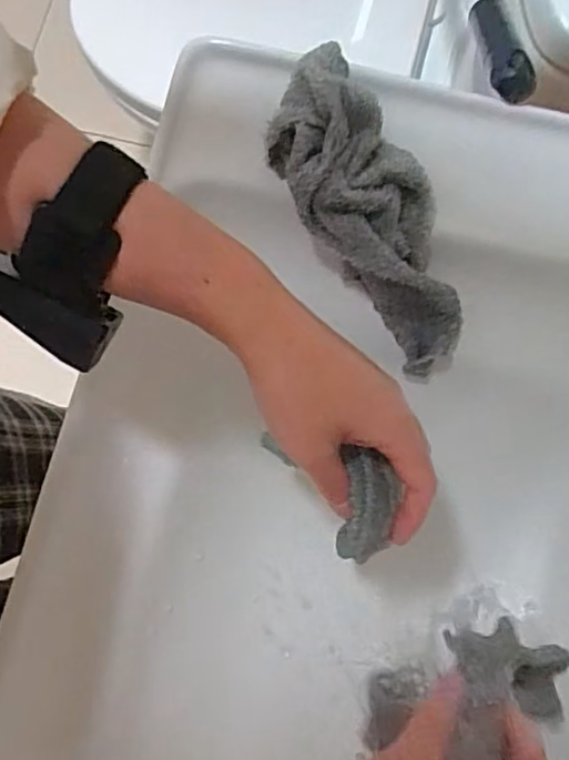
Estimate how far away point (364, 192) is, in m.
0.391
